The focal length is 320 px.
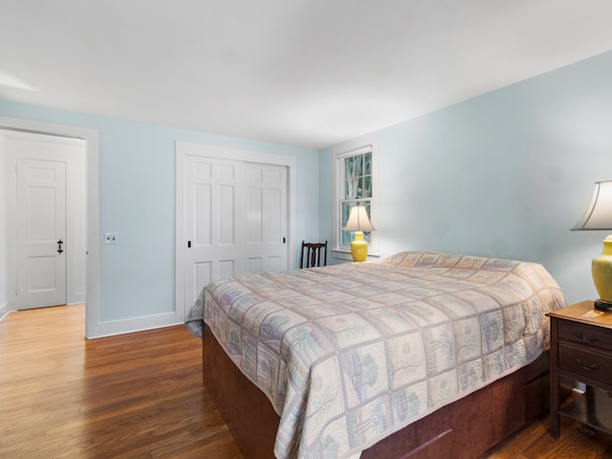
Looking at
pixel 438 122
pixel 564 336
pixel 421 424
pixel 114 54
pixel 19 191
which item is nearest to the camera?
pixel 421 424

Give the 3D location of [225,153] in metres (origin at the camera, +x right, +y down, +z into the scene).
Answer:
(-1.02, -0.97, 4.11)

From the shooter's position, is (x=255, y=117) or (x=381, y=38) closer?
(x=381, y=38)

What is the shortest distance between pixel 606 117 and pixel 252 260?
3.78m

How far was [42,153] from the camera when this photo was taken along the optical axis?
4.66m

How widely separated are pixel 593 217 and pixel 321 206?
11.1ft

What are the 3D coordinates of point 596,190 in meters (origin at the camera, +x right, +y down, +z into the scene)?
(1.68, -0.22, 1.78)

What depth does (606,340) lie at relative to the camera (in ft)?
4.95

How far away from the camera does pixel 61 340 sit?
3.35 meters

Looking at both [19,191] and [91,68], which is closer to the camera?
[91,68]

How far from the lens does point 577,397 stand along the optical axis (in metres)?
2.03

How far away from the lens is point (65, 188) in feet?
15.8

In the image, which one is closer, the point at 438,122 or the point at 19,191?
the point at 438,122

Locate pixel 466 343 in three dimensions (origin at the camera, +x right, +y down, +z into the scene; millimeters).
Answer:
(758, 538, 1478)

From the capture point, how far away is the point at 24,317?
4.19 metres

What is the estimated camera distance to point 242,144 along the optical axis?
167 inches

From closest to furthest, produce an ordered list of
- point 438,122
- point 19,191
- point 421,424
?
point 421,424 → point 438,122 → point 19,191

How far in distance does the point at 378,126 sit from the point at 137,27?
252 centimetres

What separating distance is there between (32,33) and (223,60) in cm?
107

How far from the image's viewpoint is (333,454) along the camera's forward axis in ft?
3.38

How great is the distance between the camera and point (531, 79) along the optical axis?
2376 mm

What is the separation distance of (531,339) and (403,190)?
1955 mm

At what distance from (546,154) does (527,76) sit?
0.62m
